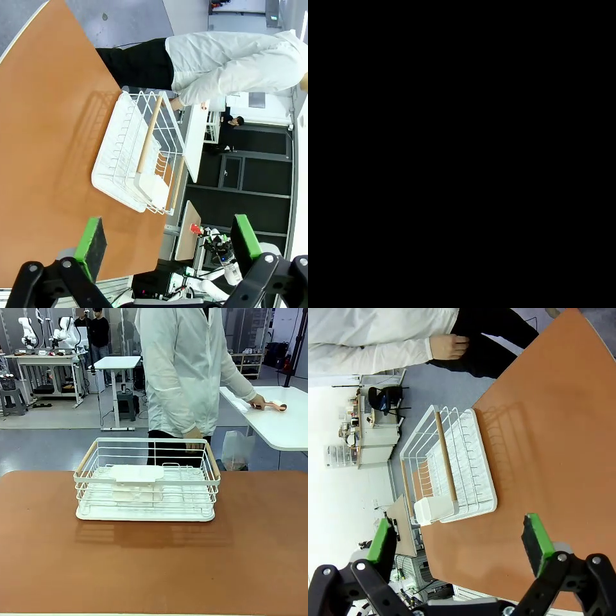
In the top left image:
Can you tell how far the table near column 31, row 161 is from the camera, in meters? 0.411m
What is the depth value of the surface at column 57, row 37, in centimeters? 42.7cm
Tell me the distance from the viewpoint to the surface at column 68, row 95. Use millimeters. 496mm
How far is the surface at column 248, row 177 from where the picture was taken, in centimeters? 489.1cm
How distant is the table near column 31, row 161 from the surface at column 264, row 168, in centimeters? 521.9cm
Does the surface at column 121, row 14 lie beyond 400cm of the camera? no
